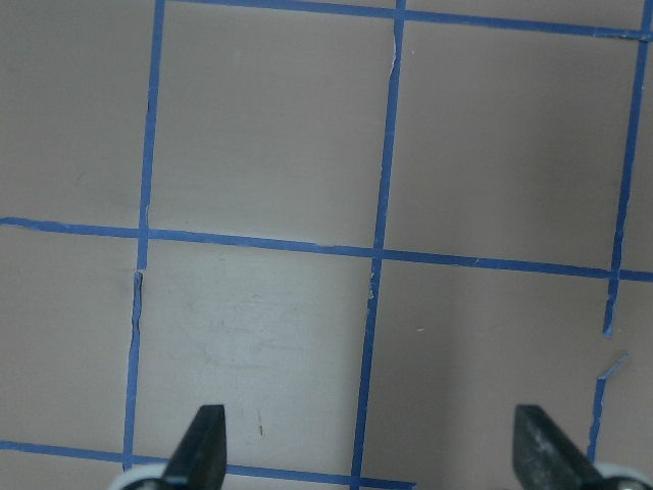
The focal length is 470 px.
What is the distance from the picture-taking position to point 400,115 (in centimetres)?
47.6

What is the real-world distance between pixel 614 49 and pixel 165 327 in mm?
534

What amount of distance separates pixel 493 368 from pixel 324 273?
0.653ft

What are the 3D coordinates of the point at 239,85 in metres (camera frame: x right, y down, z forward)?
(-0.091, -0.163, 0.477)

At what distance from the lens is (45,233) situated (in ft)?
1.60

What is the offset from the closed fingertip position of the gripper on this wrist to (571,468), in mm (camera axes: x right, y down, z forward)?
(44, -6, -50)

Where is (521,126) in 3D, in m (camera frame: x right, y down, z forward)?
(0.193, -0.121, 0.475)

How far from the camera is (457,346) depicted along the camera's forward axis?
19.19 inches

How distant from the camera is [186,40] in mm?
475

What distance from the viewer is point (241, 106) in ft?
1.57

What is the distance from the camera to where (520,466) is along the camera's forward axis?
140mm

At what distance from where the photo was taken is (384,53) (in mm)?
473

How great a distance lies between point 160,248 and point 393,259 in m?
0.24

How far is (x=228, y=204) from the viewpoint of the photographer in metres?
0.48

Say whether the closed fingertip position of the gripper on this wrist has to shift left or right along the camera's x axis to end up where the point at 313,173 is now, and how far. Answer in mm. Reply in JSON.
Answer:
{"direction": "left", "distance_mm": 28}

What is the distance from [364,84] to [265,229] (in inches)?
6.96

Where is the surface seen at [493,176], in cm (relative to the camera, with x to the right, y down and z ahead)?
(16.5, -7.1, 47.8)

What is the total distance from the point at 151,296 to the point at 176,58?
243mm

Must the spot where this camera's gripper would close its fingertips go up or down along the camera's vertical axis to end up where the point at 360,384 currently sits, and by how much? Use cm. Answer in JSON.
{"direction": "down", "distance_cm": 8.5}

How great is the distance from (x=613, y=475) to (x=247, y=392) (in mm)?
391

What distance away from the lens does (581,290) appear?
482 mm

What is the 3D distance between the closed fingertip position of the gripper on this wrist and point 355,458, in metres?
0.37
